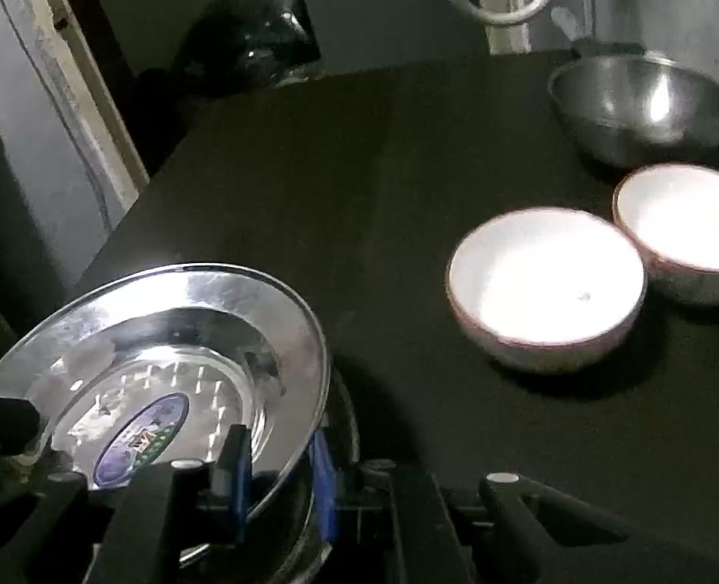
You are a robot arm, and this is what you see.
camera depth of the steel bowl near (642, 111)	340 millimeters.
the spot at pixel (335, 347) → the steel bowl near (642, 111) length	265 millimeters.
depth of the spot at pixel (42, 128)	918 millimeters.
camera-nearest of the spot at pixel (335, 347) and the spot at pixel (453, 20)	The spot at pixel (335, 347).
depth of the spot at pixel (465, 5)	627 millimeters.
